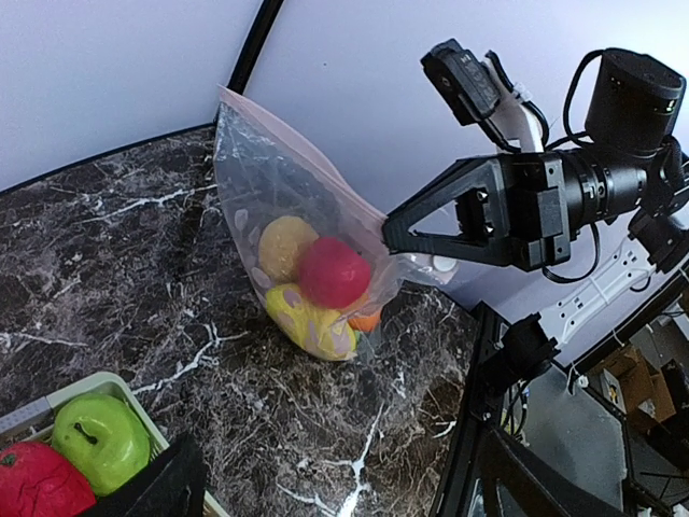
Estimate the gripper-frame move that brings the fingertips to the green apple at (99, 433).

left 165 millimetres, down 102 millimetres and forward 70 millimetres

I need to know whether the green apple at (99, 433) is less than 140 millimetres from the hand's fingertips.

no

